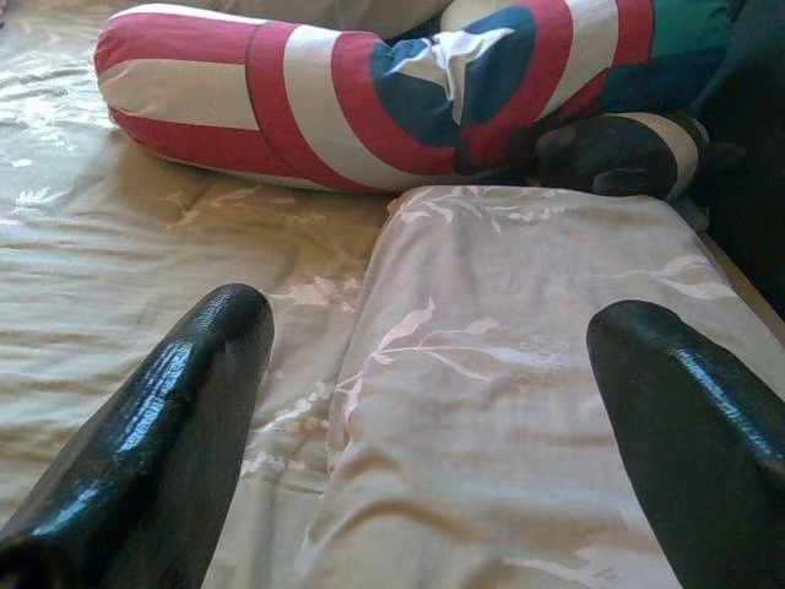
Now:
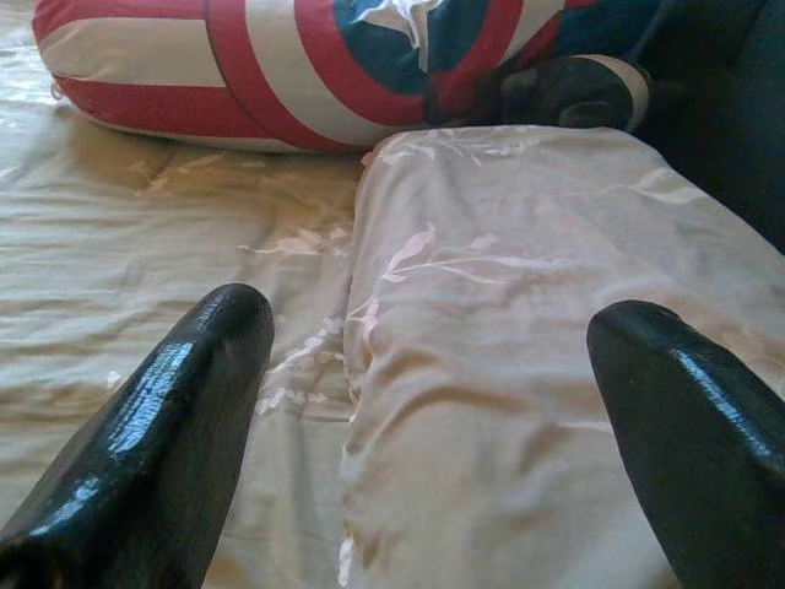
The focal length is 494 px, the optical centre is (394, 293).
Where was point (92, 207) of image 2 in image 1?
[125, 238]
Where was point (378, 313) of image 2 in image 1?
[360, 395]
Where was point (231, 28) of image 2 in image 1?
[268, 74]
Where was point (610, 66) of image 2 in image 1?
[654, 128]
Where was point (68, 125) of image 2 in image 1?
[119, 150]
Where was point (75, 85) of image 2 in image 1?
[124, 117]
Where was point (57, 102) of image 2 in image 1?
[113, 126]
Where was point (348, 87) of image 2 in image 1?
[378, 137]
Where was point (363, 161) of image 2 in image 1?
[389, 208]
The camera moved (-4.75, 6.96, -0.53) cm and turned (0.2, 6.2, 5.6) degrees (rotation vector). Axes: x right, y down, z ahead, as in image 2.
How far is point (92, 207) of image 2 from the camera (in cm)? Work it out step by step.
Same point in image 1: (125, 238)
Lens distortion: small
Corrected for the turn = (125, 238) rotated by (-0.2, -6.2, -5.6) degrees = (47, 267)
Parallax in y = 267 - 207 = 60 px
Pixels from centre = 267 - 293 = -26 px
Depth = (focal length * move down - pixels from centre * move ahead) / parallax = (494 * 6.96 - (-26) * (-0.53)) / 60 = (3438.24 - 13.78) / 60 = 3424.46 / 60 = 57.1 cm
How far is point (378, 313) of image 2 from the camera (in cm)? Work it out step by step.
Same point in image 1: (360, 395)
Lens distortion: small
Corrected for the turn = (360, 395) rotated by (-0.2, -6.2, -5.6) degrees = (316, 404)
Parallax in y = 404 - 313 = 91 px
Pixels from centre = 404 - 293 = 111 px
Depth = (focal length * move down - pixels from centre * move ahead) / parallax = (494 * 6.96 - 111 * (-0.53)) / 91 = (3438.24 - (-58.83)) / 91 = 3497.07 / 91 = 38.4 cm
